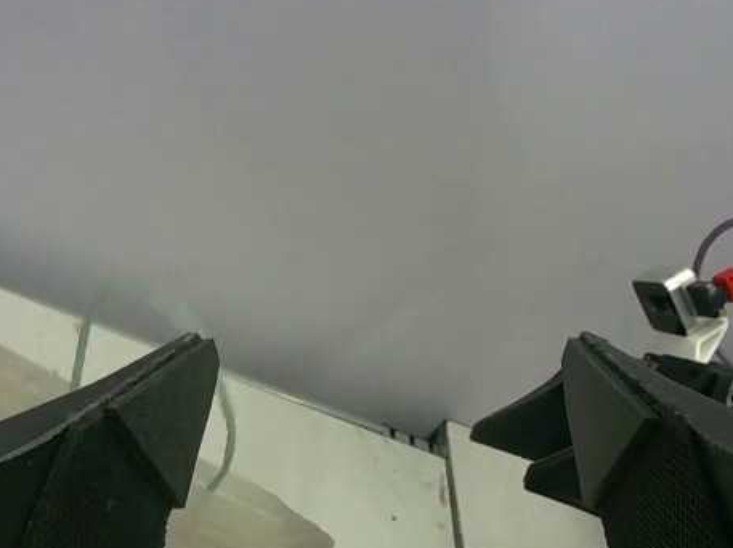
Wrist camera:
Prompt: Give the depth of pixel (299, 483) relative to the camera.
Response: 25.9 inches

Prompt: Find the distance between pixel (251, 253) and the camera.
Response: 27.1 inches

Prompt: What distance is pixel (316, 76) from the camera at?
Response: 23.0 inches

Prompt: I want to know how far pixel (685, 257) is from the camera.
Response: 27.7 inches

